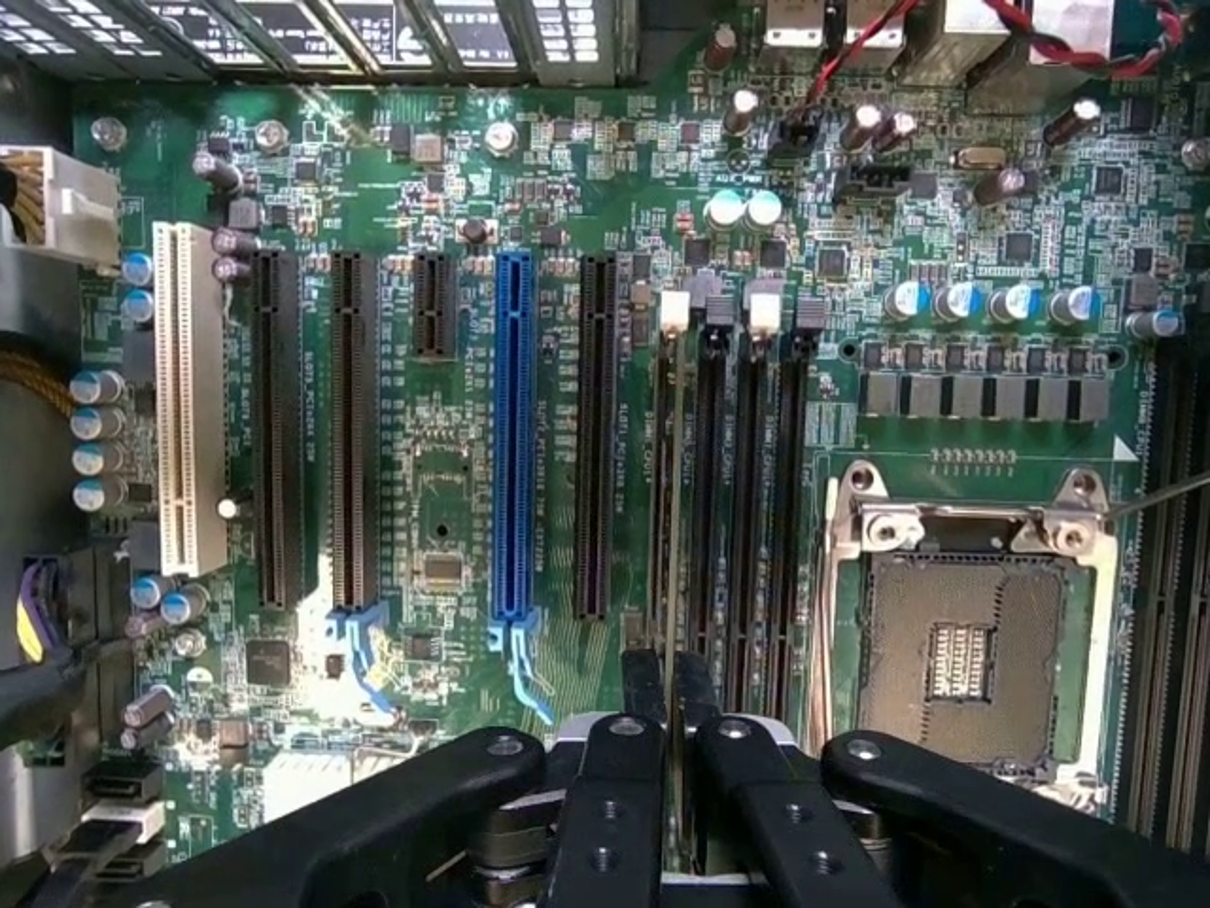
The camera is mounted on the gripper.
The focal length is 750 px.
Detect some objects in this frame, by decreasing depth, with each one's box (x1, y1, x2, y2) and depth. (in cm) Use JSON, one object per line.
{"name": "white cable connector", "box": [81, 800, 166, 846], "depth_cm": 19.4}
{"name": "green computer motherboard", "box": [76, 49, 1206, 859], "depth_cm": 18.0}
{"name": "white cable connector", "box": [0, 146, 121, 272], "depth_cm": 16.8}

